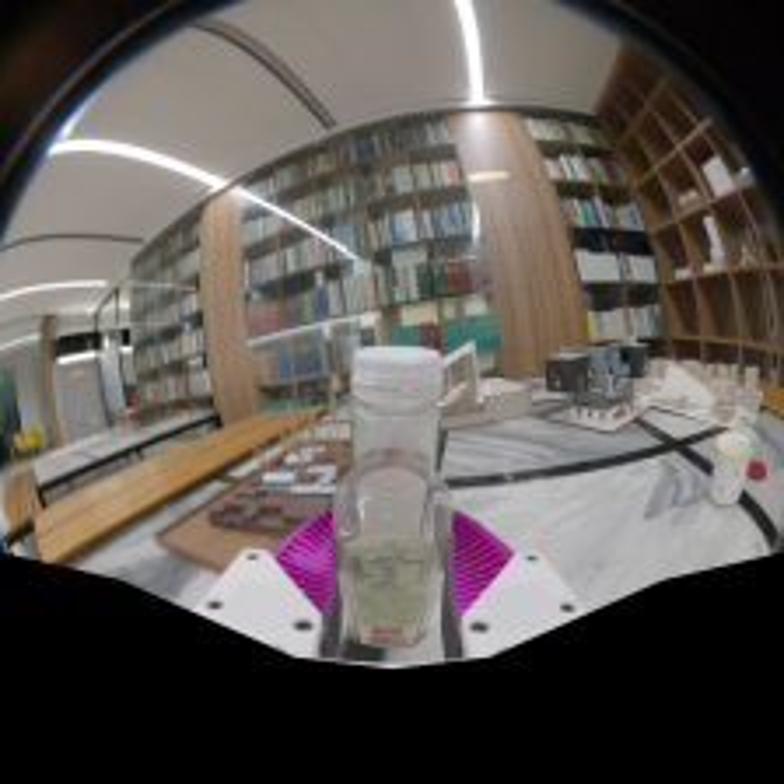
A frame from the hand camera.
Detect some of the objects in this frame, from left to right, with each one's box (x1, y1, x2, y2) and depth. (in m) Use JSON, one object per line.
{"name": "wooden bookshelf", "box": [130, 214, 210, 410], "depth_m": 3.021}
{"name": "wooden bookshelf", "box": [242, 116, 494, 402], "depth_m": 2.364}
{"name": "white architectural model", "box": [441, 343, 532, 430], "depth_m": 0.922}

